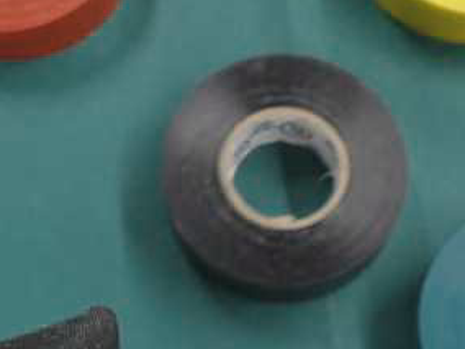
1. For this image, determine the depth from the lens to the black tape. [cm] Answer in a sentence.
Its depth is about 28.9 cm.
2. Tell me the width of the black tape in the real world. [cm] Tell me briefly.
Probably around 6.8 cm.
